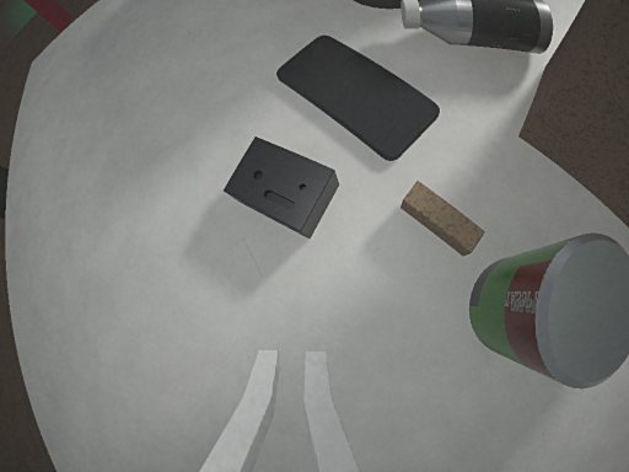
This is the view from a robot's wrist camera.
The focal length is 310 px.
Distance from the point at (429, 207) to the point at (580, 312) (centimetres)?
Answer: 12.5
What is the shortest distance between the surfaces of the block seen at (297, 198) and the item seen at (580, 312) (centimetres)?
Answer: 12.7
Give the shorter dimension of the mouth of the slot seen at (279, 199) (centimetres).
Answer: 0.6
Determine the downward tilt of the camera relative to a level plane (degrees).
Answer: 75
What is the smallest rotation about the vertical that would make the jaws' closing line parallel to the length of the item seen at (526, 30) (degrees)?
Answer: 0
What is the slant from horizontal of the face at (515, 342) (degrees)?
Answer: 90
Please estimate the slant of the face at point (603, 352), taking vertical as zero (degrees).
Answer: 90
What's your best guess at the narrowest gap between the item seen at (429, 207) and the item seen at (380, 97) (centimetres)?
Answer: 2.8
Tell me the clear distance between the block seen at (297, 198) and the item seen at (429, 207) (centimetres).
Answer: 5.1
